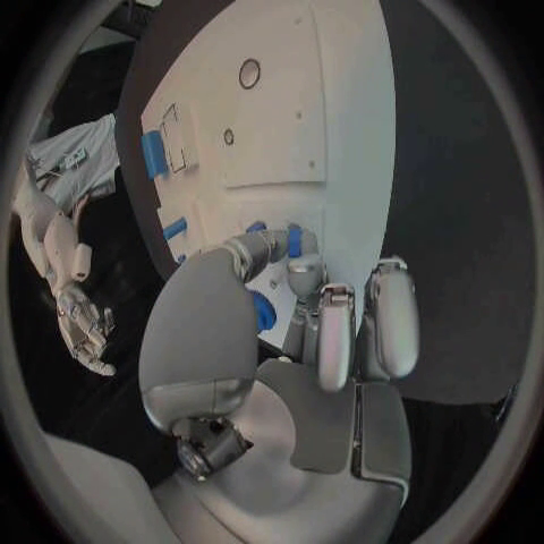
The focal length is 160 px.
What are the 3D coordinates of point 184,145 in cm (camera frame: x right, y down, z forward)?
(-10.6, -11.8, 14.1)

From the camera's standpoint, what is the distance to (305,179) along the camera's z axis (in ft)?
0.37

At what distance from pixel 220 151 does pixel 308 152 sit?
9.3 cm

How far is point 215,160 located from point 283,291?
0.15 metres

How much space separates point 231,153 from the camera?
0.13 metres

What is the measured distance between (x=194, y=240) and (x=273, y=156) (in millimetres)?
178

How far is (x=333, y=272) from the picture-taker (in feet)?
0.48

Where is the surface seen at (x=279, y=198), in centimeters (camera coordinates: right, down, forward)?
(0.5, -5.3, 13.5)

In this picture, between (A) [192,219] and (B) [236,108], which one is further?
(A) [192,219]

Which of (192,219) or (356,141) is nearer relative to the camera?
(356,141)

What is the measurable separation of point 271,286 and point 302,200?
99mm

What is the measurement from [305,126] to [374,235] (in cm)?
8.8

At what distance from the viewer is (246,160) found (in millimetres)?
127

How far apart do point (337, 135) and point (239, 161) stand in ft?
0.29

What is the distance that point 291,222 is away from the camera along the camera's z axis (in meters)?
0.14

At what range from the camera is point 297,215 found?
0.436 feet

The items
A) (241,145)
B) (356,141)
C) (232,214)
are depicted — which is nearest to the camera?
(356,141)

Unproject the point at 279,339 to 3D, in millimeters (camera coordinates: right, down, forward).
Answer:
(9, 92, 250)

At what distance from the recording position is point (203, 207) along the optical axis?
191 millimetres

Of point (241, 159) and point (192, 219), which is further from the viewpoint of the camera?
point (192, 219)

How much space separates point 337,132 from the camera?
0.09 m

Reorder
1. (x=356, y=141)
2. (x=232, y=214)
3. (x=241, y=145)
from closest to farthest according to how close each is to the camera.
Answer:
(x=356, y=141) → (x=241, y=145) → (x=232, y=214)

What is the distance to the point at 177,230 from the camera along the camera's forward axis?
20.3 cm
